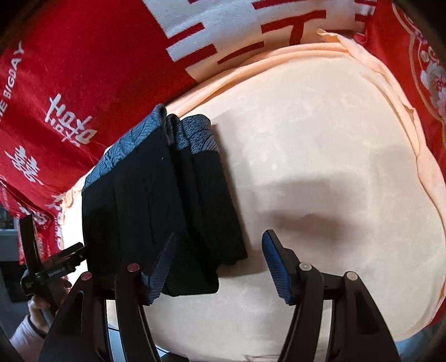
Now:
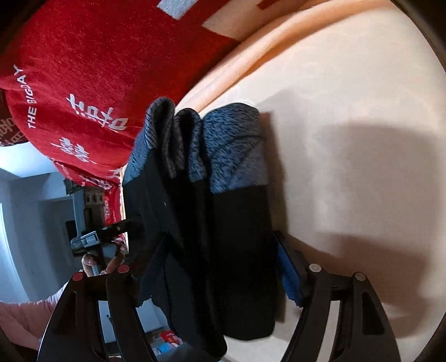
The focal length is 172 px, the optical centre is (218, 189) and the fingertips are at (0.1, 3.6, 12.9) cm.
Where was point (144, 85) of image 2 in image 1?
[128, 99]
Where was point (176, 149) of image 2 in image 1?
[169, 132]
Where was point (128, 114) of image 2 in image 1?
[99, 126]
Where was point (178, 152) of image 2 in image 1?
[170, 133]
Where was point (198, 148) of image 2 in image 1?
[182, 133]
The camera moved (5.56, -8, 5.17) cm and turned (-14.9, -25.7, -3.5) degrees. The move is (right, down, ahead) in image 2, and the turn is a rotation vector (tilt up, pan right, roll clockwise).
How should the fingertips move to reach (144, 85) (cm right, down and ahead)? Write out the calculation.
Same point in image 1: (128, 99)
Lens distortion: too large to triangulate
Depth ≈ 18.4 cm
Right of the camera ≈ -9.9 cm
Down from the camera ≈ -14.0 cm
Offset = (right, down, depth) − fingertips = (-9.9, -14.0, 18.4) − (0.1, 3.6, 12.9) = (-10.0, -17.6, 5.5) cm
Would closing now pinch that exact spot? no
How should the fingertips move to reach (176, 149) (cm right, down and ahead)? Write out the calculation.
Same point in image 1: (169, 132)
Lens distortion: small
With the camera's turn undone = (169, 132) rotated by (14.9, 25.7, 3.5) degrees = (252, 77)
Shift in x = 252 − 176 = 76 px
Pixels from centre = 252 − 218 = 34 px
Depth = (focal length × move right − pixels from centre × move ahead) ÷ shift = (172 × 5.56 − 34 × 5.17) ÷ 76 = (956.32 − 175.78) ÷ 76 = 780.54 ÷ 76 = 10.3 cm
Right of the camera = (x − centre x) × depth ÷ focal length = (176 − 218) × 10.3 ÷ 172 = -2.5 cm
Down from the camera = (y − centre y) × depth ÷ focal length = (149 − 189) × 10.3 ÷ 172 = -2.4 cm
Offset = (right, down, depth) − fingertips = (-2.5, -2.4, 10.3) − (0.1, 3.6, 12.9) = (-2.6, -6.0, -2.6) cm
Would closing now pinch that exact spot? no
